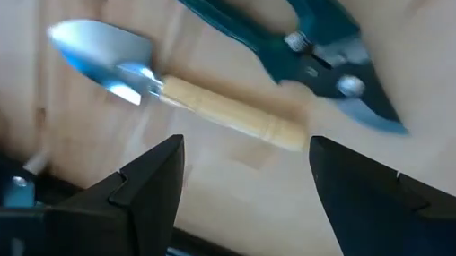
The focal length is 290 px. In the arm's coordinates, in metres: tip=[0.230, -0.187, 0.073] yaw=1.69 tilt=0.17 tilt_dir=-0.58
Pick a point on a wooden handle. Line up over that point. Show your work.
Wooden handle: pixel (219, 109)
Spot straight below the gripper: (248, 74)
Offset right in the image ≈ -0.017 m
Offset up in the image ≈ -0.019 m
Image right, in the arm's axes = (cos(yaw), sin(yaw)) = (cos(1.69), sin(1.69)) = (-0.119, 0.993)
Image up, in the arm's axes = (-sin(yaw), cos(yaw)) = (-0.993, -0.119)
Move = offset right × image right + offset up × image up = -0.017 × (-0.119, 0.993) + (-0.019) × (-0.993, -0.119) = (0.021, -0.015) m
Goal = tip + move = (0.230, -0.187) + (0.021, -0.015) = (0.251, -0.202) m
Distance to move = √(0.021² + (-0.015)²) = 0.026 m
Lined up to begin with (within 0.02 m)? 0.026 ≥ 0.02, so no
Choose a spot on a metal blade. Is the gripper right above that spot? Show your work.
Metal blade: pixel (97, 46)
Spot straight below the gripper: (248, 74)
Offset right in the image ≈ -0.095 m
Offset up in the image ≈ 0.014 m
Image right, in the arm's axes = (cos(yaw), sin(yaw)) = (cos(1.69), sin(1.69)) = (-0.119, 0.993)
Image up, in the arm's axes = (-sin(yaw), cos(yaw)) = (-0.993, -0.119)
Move = offset right × image right + offset up × image up = -0.095 × (-0.119, 0.993) + 0.014 × (-0.993, -0.119) = (-0.003, -0.096) m
Goal = tip + move = (0.230, -0.187) + (-0.003, -0.096) = (0.227, -0.283) m
Distance to move = √((-0.003)² + (-0.096)²) = 0.096 m
Lined up (within 0.02 m)? 0.096 ≥ 0.02, so no
